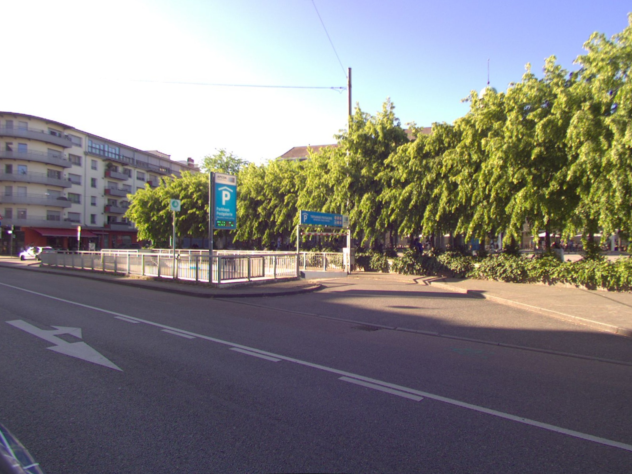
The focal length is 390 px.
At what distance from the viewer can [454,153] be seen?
1582 cm

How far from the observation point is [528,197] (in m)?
13.0

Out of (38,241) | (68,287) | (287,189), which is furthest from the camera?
(38,241)

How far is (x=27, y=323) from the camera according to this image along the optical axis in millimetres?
7477

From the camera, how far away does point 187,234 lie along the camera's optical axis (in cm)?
3224

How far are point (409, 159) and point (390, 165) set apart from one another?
1563mm

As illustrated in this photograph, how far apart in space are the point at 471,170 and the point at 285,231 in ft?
48.9

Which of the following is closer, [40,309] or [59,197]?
[40,309]

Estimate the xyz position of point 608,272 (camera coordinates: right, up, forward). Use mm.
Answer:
(8631, -1030, 11743)

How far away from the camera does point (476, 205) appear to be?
15.0 m

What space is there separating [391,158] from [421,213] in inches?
120

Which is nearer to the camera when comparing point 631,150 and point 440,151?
point 631,150

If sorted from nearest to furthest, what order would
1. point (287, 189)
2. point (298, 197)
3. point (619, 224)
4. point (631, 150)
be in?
1. point (631, 150)
2. point (619, 224)
3. point (298, 197)
4. point (287, 189)

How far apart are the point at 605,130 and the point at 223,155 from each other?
46803mm

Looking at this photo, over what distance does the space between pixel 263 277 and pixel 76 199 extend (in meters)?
56.3

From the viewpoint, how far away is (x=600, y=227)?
475 inches

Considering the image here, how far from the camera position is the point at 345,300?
11.3 m

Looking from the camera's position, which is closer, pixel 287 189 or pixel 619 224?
pixel 619 224

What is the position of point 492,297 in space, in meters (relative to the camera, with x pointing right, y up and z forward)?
(4.94, -1.65, 11.08)

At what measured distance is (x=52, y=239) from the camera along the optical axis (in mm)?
55350

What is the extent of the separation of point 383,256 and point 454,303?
32.5 ft

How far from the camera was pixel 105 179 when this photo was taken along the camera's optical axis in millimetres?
63880

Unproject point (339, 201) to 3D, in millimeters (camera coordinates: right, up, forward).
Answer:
(1253, 1799, 20665)
